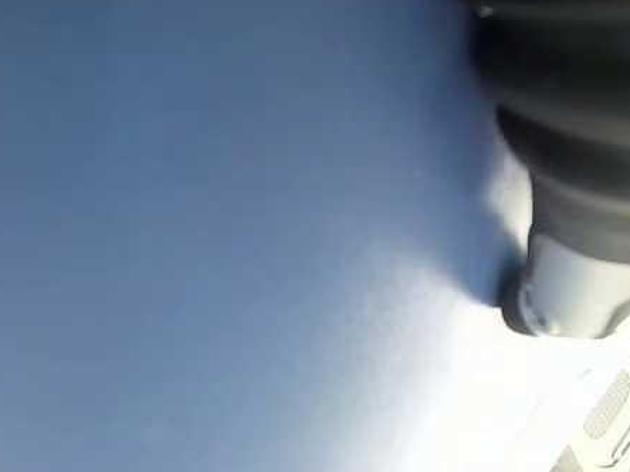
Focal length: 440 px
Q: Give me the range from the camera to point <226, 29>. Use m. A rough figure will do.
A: Approx. 0.06 m.
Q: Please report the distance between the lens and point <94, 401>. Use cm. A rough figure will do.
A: Approx. 8 cm.
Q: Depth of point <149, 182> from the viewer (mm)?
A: Approx. 66 mm.
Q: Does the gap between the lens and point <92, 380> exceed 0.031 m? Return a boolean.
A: True
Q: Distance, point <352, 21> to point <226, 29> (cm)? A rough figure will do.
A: Approx. 2 cm.
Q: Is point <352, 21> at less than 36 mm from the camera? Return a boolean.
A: False
